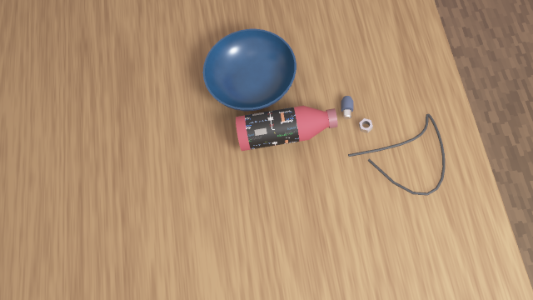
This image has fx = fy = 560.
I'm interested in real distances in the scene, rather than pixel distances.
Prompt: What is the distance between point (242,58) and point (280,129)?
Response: 179 millimeters.

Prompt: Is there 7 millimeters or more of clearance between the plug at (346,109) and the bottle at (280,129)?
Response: Yes.

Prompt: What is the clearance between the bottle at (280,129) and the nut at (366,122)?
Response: 37 millimeters.

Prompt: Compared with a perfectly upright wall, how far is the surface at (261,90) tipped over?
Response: 89 deg.

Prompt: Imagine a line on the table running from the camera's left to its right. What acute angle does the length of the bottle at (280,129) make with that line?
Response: 8 deg.

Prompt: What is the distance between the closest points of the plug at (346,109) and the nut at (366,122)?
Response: 16 millimeters.

